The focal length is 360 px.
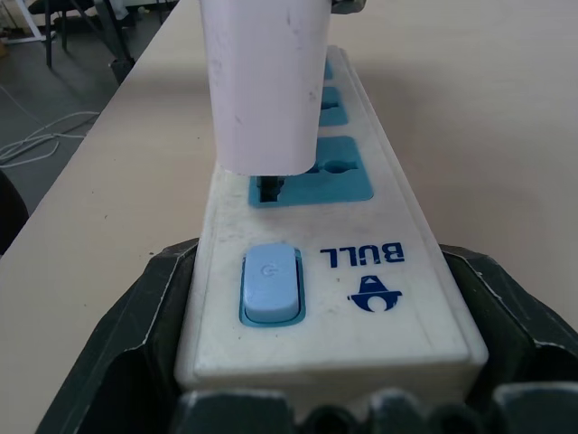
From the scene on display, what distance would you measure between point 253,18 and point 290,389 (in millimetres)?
65

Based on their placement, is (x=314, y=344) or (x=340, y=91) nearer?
(x=314, y=344)

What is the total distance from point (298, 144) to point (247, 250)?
0.026m

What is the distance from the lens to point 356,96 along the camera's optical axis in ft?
0.454

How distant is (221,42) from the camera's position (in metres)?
0.063

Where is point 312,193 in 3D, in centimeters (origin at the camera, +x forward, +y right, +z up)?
(9.1, 0.7, 0.6)

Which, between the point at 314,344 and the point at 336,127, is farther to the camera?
the point at 336,127

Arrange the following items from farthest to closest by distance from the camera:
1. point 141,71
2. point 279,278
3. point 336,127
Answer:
point 141,71, point 336,127, point 279,278

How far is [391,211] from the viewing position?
0.278 feet

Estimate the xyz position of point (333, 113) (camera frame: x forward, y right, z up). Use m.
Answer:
(0.127, 0.018, 0.037)

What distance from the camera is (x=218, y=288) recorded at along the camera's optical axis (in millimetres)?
72

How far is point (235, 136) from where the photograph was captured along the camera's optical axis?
73 mm

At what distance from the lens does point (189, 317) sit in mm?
69

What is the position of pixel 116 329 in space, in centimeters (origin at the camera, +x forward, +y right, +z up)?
(6.2, -2.9, -2.0)

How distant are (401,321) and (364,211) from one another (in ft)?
0.095

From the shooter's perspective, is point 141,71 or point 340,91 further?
point 141,71

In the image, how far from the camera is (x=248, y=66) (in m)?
0.065

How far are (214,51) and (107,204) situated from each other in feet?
0.439

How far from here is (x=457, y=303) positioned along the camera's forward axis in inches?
2.61

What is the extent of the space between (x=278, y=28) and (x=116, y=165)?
6.60 inches

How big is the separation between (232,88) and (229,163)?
1.7cm

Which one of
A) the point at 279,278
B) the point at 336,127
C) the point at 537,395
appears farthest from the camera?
the point at 336,127

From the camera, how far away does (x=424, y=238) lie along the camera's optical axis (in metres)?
0.078
